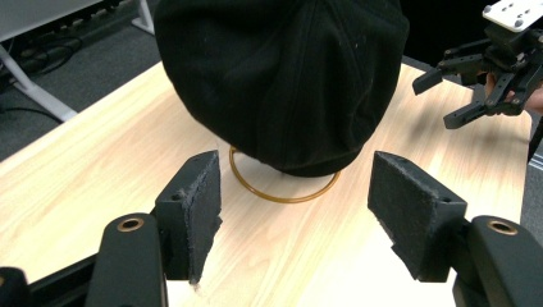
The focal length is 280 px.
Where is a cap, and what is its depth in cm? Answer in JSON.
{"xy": [282, 77], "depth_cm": 19.1}
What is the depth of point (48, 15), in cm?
134.4
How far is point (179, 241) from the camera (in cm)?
7.0
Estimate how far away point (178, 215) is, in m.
0.068
